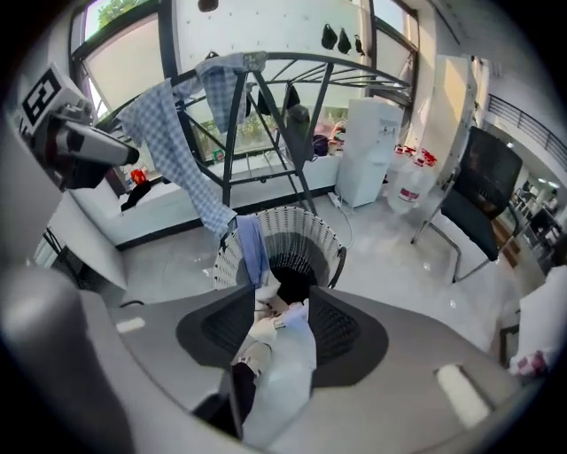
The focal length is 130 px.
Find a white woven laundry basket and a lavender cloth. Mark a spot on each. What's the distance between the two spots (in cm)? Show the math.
White woven laundry basket: pixel (302, 243), depth ≈ 64.9 cm
Lavender cloth: pixel (257, 262), depth ≈ 57.1 cm
Offset across the image ≈ 22.2 cm
Depth offset = 64.9 − 57.1 = 7.8 cm
Distance = √(offset across the image² + depth offset²) = √(22.2² + 7.8²) = 23.5 cm
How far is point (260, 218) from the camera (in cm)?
54.9
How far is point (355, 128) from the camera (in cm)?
77.7
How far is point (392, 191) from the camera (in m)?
1.033
